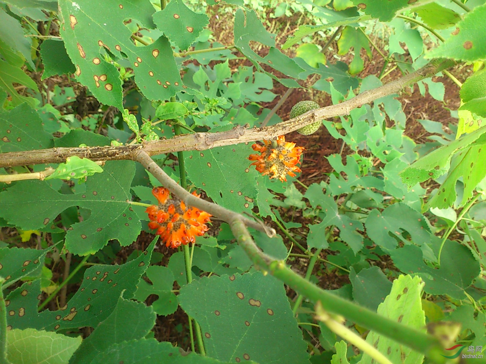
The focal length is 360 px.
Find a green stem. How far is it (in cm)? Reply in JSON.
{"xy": [454, 226], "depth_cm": 27.8}
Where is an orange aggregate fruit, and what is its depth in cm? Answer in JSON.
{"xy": [176, 219], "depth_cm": 19.6}
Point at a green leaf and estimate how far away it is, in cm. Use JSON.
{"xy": [446, 270], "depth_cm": 26.1}
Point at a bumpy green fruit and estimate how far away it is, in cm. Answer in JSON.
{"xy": [302, 110], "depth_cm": 20.9}
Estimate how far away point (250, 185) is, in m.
0.202
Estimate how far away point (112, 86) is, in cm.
16.0
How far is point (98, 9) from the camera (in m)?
0.160
